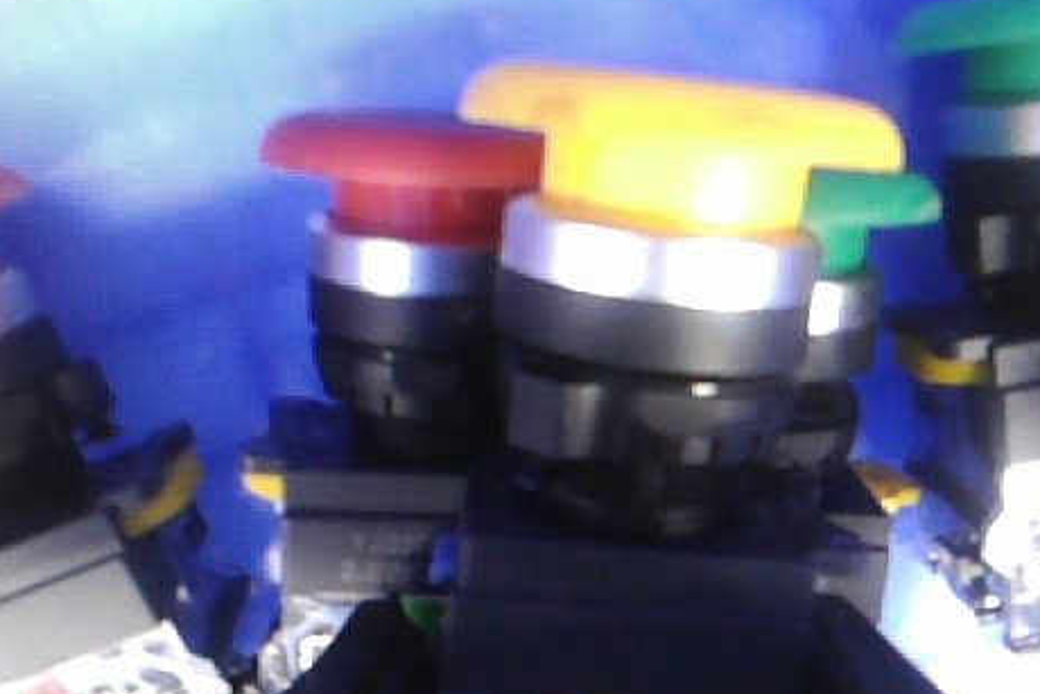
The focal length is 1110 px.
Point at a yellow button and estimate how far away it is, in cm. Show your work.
Pixel: (668, 154)
Edge pixels: (672, 229), (688, 78)
Apparent span = √((688 - 672)² + (229 - 78)²) = 152 px
Physical span ≈ 1.2 cm
Depth = focal length · physical span / apparent span = 1110 · 1.2 / 152 = 8.8 cm
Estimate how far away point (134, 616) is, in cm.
13.3
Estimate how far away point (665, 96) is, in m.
0.09
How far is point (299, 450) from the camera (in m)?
0.13
